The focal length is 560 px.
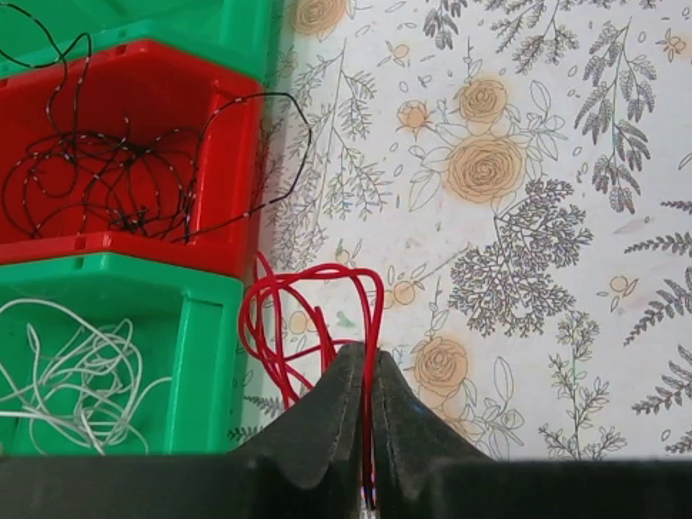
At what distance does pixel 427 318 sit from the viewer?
0.28m

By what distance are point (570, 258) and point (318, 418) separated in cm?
20.3

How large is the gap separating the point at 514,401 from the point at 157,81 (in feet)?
0.84

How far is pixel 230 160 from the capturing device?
1.020ft

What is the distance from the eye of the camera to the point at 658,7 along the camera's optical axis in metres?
0.29

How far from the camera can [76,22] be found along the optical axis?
0.43 meters

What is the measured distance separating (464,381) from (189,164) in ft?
0.73

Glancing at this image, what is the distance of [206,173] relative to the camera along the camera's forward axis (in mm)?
304

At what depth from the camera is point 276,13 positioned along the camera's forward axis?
1.286 ft

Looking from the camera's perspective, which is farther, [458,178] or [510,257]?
[458,178]

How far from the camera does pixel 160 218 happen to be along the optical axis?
1.169 ft

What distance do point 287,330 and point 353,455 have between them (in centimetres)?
22.8

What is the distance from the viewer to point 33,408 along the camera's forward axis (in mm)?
299

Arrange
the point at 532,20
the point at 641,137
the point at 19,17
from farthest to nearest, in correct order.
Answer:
the point at 19,17 > the point at 532,20 > the point at 641,137

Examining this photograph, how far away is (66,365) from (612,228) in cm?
31.3

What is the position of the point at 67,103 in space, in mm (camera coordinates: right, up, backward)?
(-165, 92, -344)

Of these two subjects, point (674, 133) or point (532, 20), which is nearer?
point (674, 133)

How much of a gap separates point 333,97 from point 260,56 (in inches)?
1.91

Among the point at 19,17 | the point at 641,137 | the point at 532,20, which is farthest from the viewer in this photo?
the point at 19,17

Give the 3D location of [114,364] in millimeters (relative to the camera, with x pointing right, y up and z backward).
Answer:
(-121, -55, -295)

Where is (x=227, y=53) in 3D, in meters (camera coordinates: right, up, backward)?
(-0.067, 0.117, -0.328)

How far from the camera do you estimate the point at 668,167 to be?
256 mm

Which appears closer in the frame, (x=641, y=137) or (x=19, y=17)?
(x=641, y=137)
